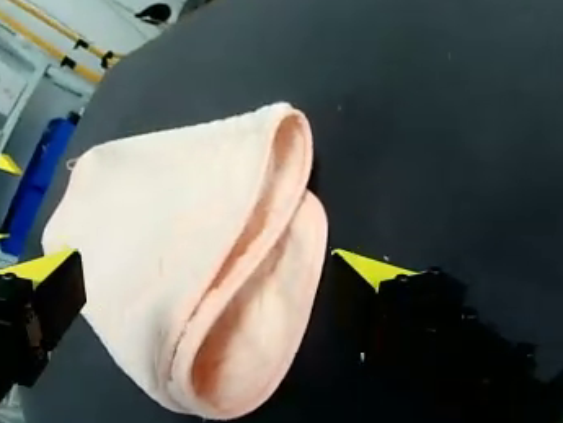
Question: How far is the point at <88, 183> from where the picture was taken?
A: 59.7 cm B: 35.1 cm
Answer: B

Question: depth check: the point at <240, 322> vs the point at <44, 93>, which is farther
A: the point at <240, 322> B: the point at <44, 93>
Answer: B

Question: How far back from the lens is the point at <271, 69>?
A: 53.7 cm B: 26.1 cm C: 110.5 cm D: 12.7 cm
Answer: B

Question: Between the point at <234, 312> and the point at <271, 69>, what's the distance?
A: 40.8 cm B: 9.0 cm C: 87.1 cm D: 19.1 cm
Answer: D

